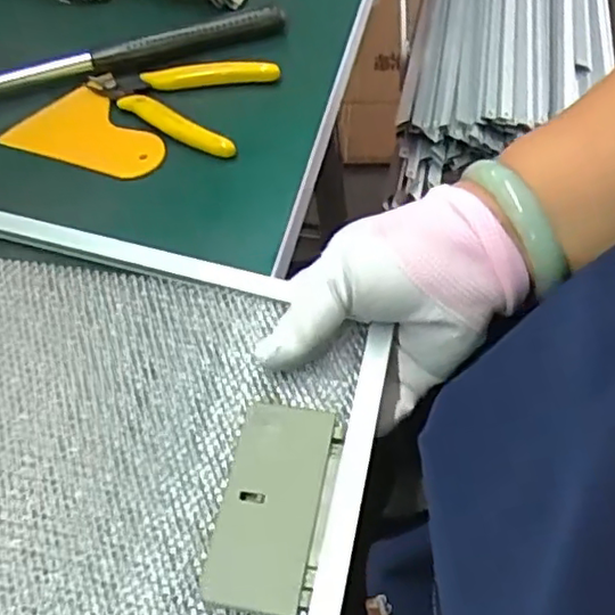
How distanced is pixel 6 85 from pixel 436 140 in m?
0.347

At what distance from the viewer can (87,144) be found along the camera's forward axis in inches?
17.17

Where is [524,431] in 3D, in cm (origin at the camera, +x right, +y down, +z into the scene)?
(6.8, 3.9, 22.7)

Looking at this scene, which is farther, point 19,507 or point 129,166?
point 129,166

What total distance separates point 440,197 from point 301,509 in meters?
0.148

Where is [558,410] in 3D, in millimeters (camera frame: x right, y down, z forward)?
(76, 31, 218)

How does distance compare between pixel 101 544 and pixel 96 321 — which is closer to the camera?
pixel 101 544

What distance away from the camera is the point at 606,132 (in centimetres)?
30.6

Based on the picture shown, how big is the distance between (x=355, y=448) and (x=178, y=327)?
112mm

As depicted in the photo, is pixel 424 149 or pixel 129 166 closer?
pixel 129 166

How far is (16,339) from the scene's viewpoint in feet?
1.196

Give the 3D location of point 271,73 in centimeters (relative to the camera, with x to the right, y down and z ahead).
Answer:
(-2.3, -14.9, 45.0)

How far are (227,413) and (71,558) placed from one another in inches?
3.44

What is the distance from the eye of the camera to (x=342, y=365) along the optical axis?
339 mm

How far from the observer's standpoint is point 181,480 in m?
0.317

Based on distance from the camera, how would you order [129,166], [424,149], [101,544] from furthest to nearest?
[424,149] → [129,166] → [101,544]

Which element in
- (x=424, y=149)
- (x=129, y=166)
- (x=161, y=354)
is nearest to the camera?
(x=161, y=354)

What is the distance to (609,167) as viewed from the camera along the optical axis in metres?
0.303

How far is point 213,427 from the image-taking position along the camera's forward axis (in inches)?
12.92

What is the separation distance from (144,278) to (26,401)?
3.23 inches

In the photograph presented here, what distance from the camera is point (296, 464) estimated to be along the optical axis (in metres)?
0.309

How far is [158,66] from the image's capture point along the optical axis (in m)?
0.479

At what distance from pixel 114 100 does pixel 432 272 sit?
0.848 feet
